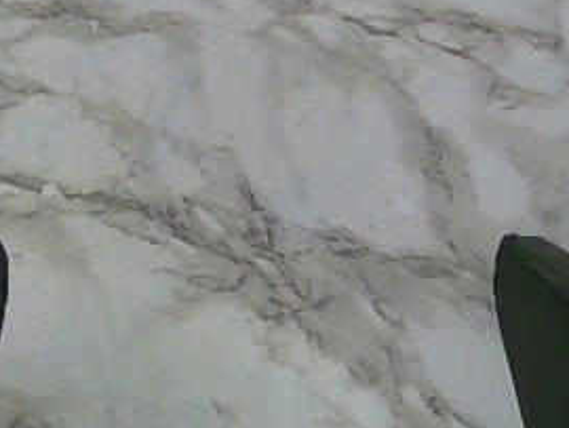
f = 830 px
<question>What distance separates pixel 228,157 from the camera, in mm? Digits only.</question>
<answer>426</answer>
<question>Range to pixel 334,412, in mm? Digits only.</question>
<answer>408</answer>
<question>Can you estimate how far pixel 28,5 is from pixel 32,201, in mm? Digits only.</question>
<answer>106</answer>
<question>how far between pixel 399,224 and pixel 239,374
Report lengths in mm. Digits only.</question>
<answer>110</answer>
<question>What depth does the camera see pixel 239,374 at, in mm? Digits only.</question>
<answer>406</answer>
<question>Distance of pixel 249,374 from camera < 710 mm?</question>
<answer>yep</answer>
